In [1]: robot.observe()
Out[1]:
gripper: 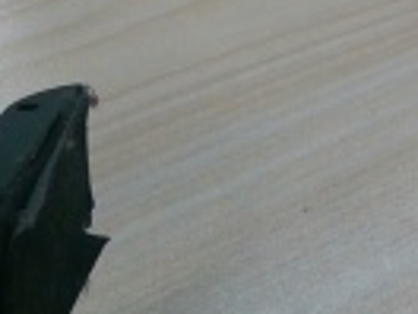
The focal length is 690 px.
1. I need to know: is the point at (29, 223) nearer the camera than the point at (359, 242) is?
Yes
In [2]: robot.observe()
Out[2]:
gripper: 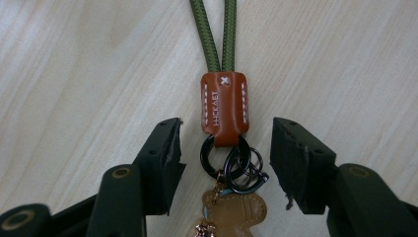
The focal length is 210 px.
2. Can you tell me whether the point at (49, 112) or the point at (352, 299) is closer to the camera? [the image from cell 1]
The point at (49, 112)
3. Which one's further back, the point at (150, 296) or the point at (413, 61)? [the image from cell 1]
The point at (413, 61)
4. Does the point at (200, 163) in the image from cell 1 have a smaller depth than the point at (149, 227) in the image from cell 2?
No
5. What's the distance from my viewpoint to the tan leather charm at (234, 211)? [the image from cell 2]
11.5 centimeters
